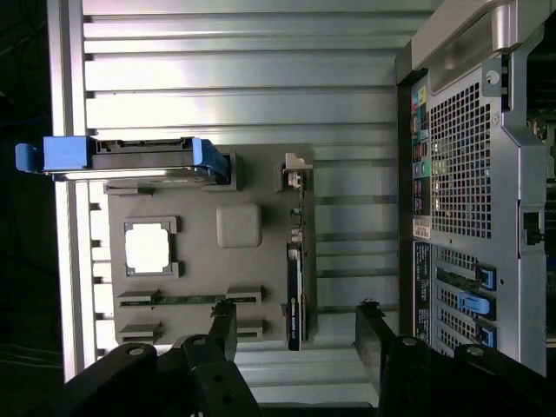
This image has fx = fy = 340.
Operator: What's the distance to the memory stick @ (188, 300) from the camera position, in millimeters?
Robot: about 349 mm
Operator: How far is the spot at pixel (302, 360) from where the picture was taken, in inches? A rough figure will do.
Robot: about 15 in
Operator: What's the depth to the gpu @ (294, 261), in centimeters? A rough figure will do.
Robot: about 29 cm
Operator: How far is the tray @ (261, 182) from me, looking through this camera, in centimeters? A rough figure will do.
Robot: about 36 cm
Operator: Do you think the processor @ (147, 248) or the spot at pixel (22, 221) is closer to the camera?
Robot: the processor @ (147, 248)
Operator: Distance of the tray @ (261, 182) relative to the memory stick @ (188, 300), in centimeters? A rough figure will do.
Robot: about 14 cm
